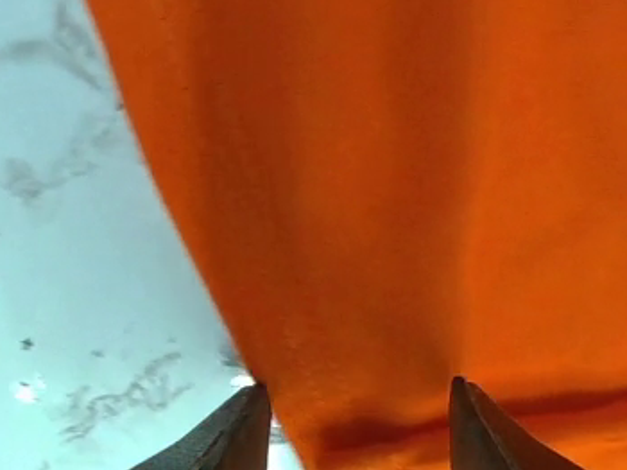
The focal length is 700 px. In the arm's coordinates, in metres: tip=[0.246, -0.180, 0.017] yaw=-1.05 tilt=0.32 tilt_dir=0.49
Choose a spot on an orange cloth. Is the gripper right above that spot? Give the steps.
Orange cloth: pixel (574, 146)
Where the gripper would land: (355, 381)
Error right in the image ≈ 0.041 m
Error up in the image ≈ 0.053 m
Image right, in the arm's axes = (cos(yaw), sin(yaw)) = (cos(-1.05), sin(-1.05)) = (0.498, -0.867)
Image up, in the arm's axes = (-sin(yaw), cos(yaw)) = (0.867, 0.498)
Move = error right × image right + error up × image up = 0.041 × (0.498, -0.867) + 0.053 × (0.867, 0.498) = (0.066, -0.009) m
Goal = tip + move = (0.246, -0.180) + (0.066, -0.009) = (0.312, -0.189) m
Length of the move = √(0.066² + (-0.009)²) = 0.067 m
Lined up (within 0.02 m)? 0.067 ≥ 0.02, so no
